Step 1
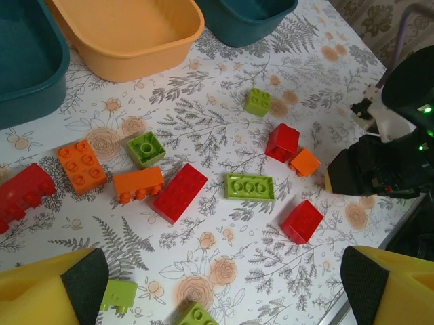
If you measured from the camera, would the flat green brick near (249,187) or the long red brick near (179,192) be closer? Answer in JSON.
{"result": "long red brick"}
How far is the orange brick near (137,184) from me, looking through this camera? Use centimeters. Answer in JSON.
{"result_cm": 26.6}
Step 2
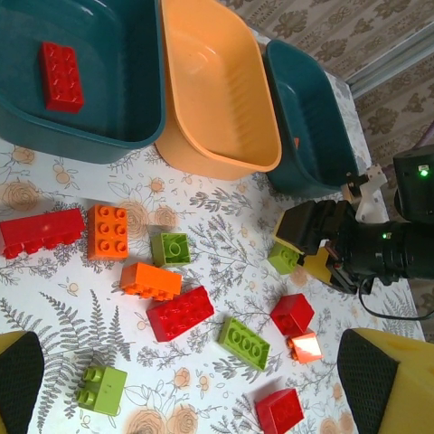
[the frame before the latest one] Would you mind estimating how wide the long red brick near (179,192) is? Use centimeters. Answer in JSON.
{"result_cm": 3.1}
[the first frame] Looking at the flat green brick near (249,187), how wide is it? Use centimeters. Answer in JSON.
{"result_cm": 3.3}
